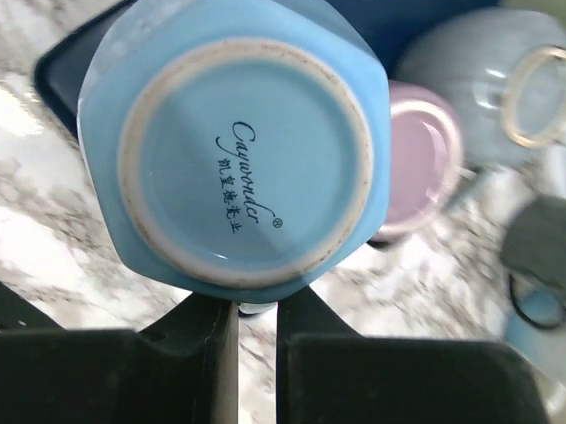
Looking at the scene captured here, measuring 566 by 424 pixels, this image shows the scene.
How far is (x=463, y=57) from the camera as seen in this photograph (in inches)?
8.34

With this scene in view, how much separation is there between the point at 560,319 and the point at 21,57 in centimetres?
42.9

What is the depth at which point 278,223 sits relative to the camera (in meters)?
0.084

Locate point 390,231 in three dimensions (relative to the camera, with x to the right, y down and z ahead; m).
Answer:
(0.058, 0.011, 0.213)

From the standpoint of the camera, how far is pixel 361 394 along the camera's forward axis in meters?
0.031

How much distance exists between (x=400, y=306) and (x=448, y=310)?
64mm

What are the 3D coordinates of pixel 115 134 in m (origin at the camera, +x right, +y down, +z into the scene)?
(-0.032, -0.015, 0.074)

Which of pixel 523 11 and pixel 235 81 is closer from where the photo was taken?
pixel 235 81

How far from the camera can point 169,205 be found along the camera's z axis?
80mm

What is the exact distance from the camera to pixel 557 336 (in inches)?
15.03

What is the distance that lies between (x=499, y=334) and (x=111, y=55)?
489 mm

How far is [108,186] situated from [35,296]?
0.703ft

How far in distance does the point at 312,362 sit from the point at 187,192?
53 millimetres

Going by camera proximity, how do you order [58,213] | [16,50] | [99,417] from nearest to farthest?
[99,417] < [16,50] < [58,213]

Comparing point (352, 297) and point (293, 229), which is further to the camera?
point (352, 297)

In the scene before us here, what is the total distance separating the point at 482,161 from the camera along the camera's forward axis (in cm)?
23.3

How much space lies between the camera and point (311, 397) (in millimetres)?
33

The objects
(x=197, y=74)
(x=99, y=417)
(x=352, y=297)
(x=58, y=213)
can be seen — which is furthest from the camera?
(x=352, y=297)

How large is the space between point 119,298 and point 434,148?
22.0cm

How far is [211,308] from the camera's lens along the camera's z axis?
0.093 m

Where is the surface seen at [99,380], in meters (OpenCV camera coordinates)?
(-0.017, 0.016, 0.036)

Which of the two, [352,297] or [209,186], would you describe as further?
[352,297]

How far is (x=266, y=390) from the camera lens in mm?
343
